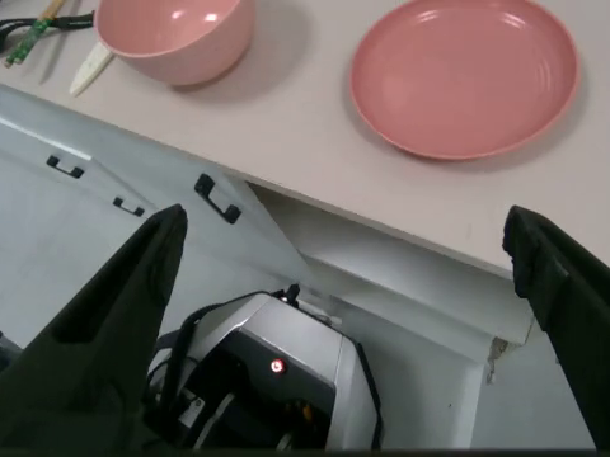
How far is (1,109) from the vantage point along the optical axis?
705 mm

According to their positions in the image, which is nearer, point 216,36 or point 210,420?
point 216,36

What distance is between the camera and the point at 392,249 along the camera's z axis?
65.9cm

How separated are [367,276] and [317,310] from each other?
0.434m

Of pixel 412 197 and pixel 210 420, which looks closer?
pixel 412 197

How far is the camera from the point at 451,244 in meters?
0.284

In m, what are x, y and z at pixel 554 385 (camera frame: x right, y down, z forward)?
(0.235, 0.148, 0.381)

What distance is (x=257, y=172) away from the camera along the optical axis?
34.9 cm

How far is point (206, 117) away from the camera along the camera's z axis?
388 millimetres

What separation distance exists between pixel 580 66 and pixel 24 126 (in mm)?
871

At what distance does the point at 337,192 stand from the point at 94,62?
0.322m

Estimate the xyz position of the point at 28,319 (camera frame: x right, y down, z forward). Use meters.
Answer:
(-0.883, 0.291, 1.347)

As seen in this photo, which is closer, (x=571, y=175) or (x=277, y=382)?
(x=571, y=175)

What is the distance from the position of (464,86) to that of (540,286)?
274 mm

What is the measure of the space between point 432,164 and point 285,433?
70.9cm

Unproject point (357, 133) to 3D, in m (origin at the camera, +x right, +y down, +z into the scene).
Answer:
(0.043, -0.077, 0.339)

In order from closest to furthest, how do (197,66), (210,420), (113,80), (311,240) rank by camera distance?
1. (197,66)
2. (113,80)
3. (311,240)
4. (210,420)

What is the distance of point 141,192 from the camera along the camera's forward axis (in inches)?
32.94

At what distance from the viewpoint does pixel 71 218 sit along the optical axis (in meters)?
1.408

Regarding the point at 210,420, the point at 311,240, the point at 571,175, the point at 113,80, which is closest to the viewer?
the point at 571,175

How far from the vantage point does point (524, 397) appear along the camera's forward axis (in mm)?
475

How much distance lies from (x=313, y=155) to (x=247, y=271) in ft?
2.823

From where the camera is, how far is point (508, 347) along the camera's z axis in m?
0.643
